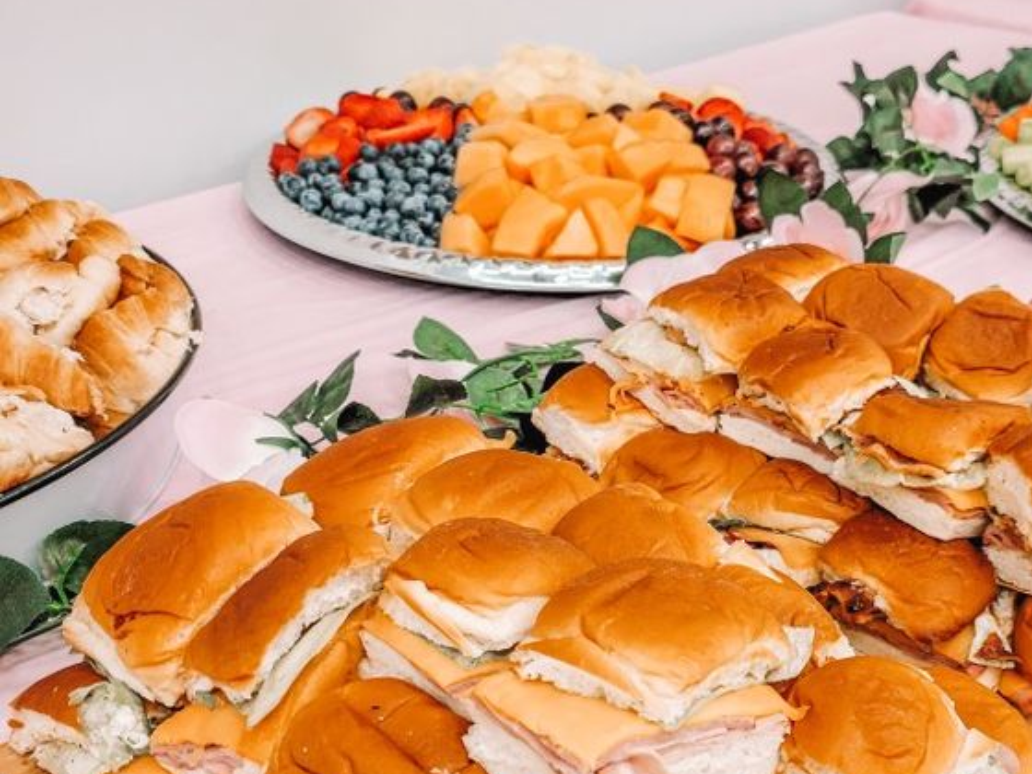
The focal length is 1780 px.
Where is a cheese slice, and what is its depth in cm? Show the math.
Location: (605, 719)
Edge pixels: (472, 697), (789, 715)
Size in pixels = √((789 - 472)² + (715 - 697)²) = 318 px
Real size ≈ 7.9 cm
Distance from the camera = focal length × real size / size in pixels = 1780 × 7.9 / 318 = 44.2 cm
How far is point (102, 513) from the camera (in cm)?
61.3
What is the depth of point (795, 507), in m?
0.59
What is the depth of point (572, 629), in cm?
45.0
